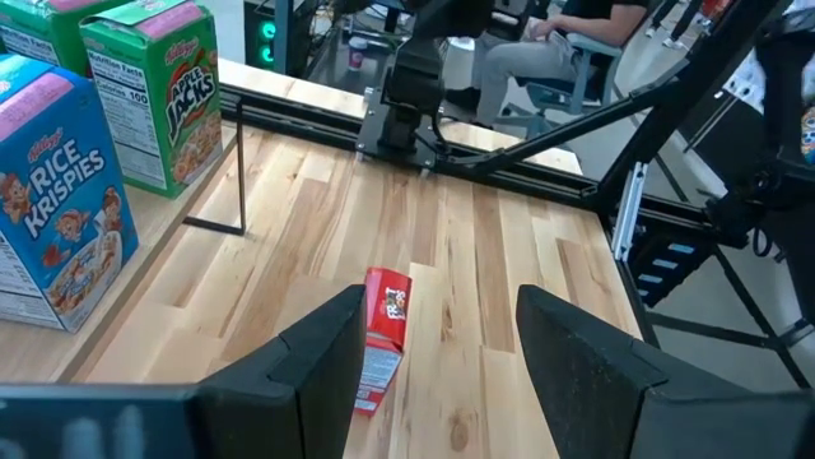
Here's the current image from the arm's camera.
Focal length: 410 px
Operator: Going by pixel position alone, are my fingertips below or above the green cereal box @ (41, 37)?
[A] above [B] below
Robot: B
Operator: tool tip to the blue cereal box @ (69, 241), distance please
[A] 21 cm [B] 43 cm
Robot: A
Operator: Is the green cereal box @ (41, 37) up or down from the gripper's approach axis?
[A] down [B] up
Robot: B
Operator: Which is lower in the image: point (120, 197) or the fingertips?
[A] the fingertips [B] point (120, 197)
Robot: A
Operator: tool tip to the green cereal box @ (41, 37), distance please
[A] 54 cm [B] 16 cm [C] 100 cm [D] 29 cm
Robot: D
